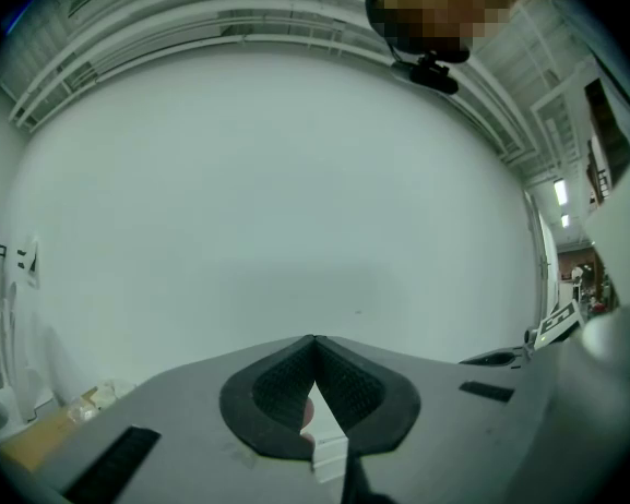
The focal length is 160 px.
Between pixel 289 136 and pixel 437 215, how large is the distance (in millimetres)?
676

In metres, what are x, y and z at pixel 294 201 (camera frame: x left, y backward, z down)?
(0.062, -0.482, -0.153)

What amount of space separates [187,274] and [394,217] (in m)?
0.69

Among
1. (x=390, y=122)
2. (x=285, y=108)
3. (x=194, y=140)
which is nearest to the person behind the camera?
(x=194, y=140)

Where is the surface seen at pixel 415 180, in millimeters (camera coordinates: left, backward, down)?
(-435, -627, -312)

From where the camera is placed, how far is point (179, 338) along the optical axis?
0.34 metres

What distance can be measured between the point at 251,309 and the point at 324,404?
370 mm

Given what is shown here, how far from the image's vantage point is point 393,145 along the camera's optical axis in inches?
25.24

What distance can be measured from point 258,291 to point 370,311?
0.34m

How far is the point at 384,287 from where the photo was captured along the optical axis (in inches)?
19.71

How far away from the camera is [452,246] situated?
0.62m

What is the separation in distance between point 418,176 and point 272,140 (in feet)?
2.06

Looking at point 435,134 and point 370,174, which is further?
point 435,134

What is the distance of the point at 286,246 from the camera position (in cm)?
45.4

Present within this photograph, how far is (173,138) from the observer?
1.392 feet

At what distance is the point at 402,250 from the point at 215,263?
0.59m

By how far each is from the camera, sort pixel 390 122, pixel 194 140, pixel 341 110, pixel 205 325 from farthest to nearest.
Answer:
pixel 390 122 > pixel 341 110 > pixel 194 140 > pixel 205 325

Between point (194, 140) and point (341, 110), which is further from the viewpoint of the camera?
point (341, 110)

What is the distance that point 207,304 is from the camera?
377 millimetres

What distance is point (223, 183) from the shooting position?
44.2cm

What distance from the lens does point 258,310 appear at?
0.41m

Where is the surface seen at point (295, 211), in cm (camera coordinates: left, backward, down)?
(5.7, -47.7, -12.2)
